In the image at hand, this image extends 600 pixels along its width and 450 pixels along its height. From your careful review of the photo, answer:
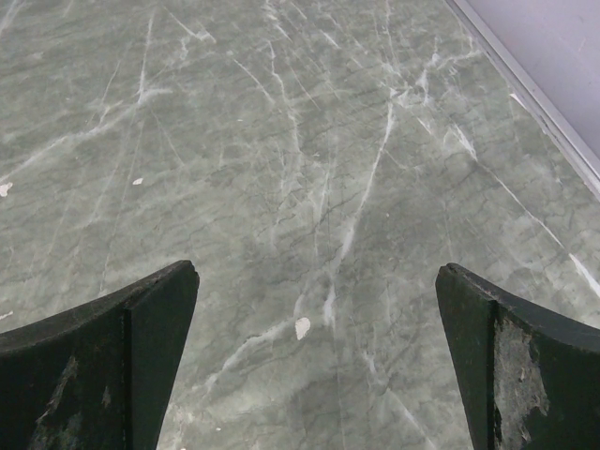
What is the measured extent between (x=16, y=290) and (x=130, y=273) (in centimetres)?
5.6

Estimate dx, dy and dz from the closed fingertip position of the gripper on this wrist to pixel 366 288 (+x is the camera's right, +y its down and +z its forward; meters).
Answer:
(0.029, 0.015, 0.063)

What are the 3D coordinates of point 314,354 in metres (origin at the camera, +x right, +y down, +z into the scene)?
(0.007, 0.062, 0.195)

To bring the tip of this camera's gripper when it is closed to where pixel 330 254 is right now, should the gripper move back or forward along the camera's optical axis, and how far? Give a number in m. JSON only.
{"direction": "forward", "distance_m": 0.073}

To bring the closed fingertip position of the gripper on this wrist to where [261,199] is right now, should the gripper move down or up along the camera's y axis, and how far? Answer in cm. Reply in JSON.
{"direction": "up", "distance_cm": 3.3}

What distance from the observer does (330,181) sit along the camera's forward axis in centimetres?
24.8

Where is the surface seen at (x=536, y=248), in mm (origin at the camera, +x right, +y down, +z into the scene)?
(135, 14, 221)

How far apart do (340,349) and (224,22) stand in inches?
10.69

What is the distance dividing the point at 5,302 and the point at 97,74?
170 mm

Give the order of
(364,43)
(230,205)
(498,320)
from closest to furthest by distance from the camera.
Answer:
1. (498,320)
2. (230,205)
3. (364,43)

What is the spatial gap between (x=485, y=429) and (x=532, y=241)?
155mm

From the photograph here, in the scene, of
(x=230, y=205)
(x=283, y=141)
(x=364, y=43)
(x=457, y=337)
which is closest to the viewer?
(x=457, y=337)

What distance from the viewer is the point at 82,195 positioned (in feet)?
0.810

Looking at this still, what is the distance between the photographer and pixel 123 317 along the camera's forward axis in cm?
10.3

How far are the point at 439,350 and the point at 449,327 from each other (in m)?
0.072

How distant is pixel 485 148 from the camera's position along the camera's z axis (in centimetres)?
25.9

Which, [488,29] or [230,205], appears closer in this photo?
[230,205]

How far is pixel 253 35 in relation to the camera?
0.322 metres

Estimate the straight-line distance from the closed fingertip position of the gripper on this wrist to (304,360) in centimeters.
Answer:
6.5

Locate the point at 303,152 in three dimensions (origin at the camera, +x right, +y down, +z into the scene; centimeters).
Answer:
(0.2, -4.6, 26.0)

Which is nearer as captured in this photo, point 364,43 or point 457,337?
point 457,337

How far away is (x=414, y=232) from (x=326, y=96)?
4.77 inches

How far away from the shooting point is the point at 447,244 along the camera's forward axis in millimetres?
224

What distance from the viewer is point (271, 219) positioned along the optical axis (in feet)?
0.771

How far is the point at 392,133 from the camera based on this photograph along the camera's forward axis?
267 millimetres

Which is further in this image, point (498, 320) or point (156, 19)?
point (156, 19)

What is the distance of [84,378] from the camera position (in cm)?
8.7
